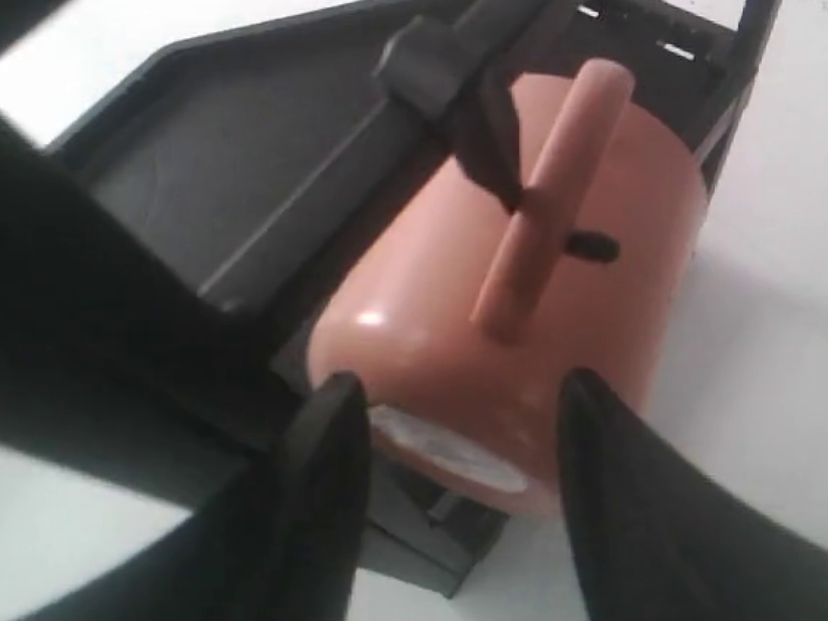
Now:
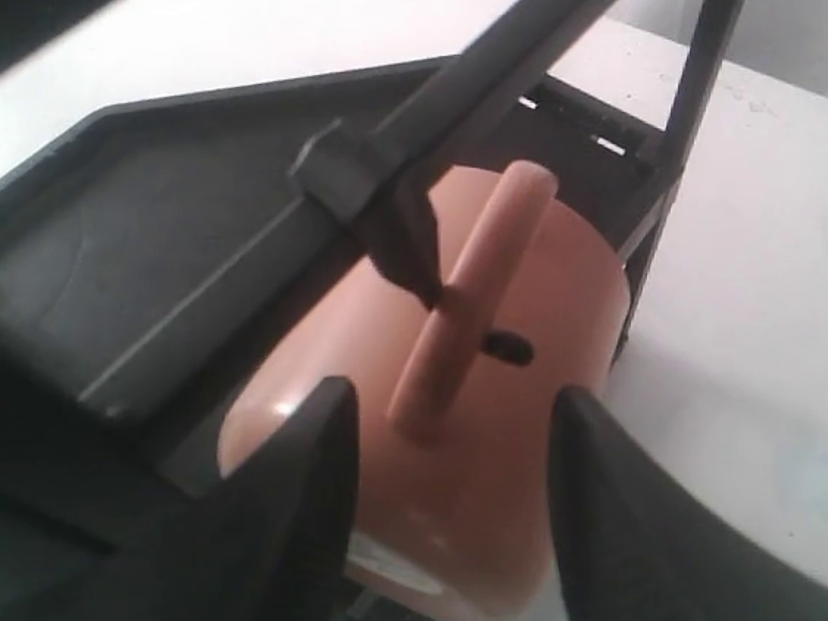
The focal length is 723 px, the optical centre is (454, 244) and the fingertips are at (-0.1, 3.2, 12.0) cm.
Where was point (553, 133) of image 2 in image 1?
[618, 40]
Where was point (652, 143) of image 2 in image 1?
[723, 45]
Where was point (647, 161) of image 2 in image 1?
[719, 63]
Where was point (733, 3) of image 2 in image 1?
out of view
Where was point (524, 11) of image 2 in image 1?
out of view
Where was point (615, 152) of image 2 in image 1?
[684, 57]
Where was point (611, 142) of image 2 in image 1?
[678, 47]
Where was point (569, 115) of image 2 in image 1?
[634, 21]
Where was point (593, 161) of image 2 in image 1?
[662, 66]
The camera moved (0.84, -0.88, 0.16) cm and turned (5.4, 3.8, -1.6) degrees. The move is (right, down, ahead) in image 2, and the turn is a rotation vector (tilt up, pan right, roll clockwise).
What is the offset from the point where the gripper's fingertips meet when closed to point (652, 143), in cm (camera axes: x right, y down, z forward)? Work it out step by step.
Same point in image 1: (723, 45)
Lens distortion: small, but there's too little parallax to triangulate reliably
Depth ≈ 30.6 cm
Right of the camera = (x − centre x) × depth / focal length = (652 − 454) × 30.6 / 723 = 8.4 cm
Down from the camera = (y − centre y) × depth / focal length = (143 − 244) × 30.6 / 723 = -4.3 cm
From the fingertips = (right, down, depth) − fingertips = (8.4, -4.3, 30.6) − (-0.1, 3.2, 12.0) = (8.5, -7.5, 18.6) cm
Between the fingers? no
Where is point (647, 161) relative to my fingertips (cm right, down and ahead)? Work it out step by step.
Same point in image 1: (719, 63)
Lens distortion: small, but there's too little parallax to triangulate reliably
Depth ≈ 30.2 cm
Right of the camera = (x − centre x) × depth / focal length = (647 − 454) × 30.2 / 723 = 8.1 cm
Down from the camera = (y − centre y) × depth / focal length = (161 − 244) × 30.2 / 723 = -3.5 cm
From the fingertips = (right, down, depth) − fingertips = (8.1, -3.5, 30.2) − (-0.1, 3.2, 12.0) = (8.2, -6.7, 18.2) cm
Between the fingers? no
